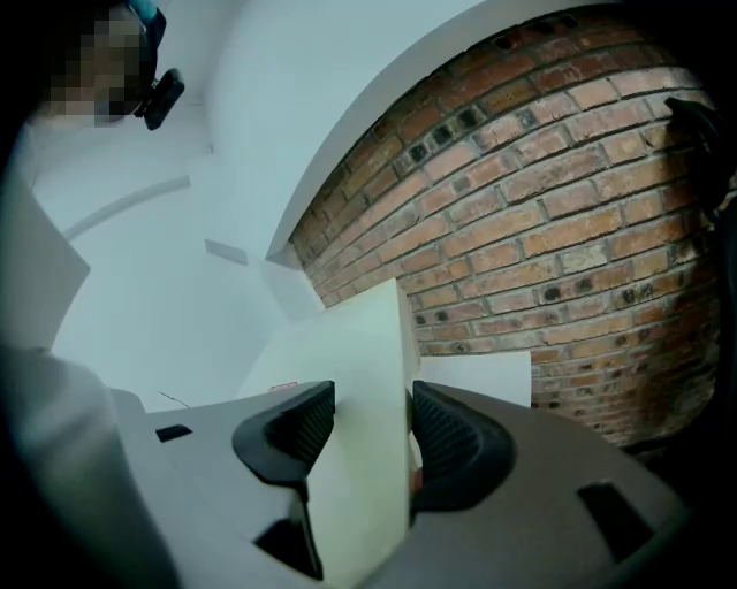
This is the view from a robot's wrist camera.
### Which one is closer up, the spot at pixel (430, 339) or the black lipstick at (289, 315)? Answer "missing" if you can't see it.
missing

